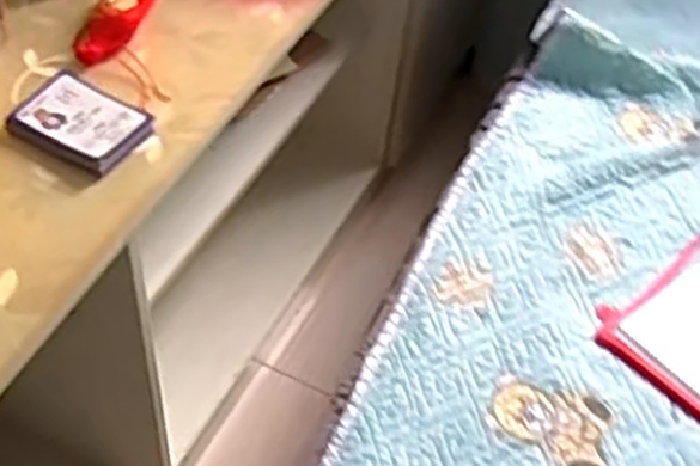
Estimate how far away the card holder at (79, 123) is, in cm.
99.5
